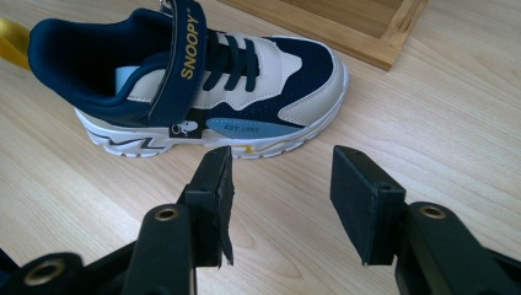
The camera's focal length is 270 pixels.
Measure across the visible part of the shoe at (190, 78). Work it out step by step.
Physical size ≈ 19.8 cm
Opposite edges: (37, 77), (346, 80)
Size in pixels = sqrt((346 - 37)^2 + (80 - 77)^2) = 309 px
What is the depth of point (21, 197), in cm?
23.8
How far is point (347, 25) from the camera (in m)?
0.251
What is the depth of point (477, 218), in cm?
18.9
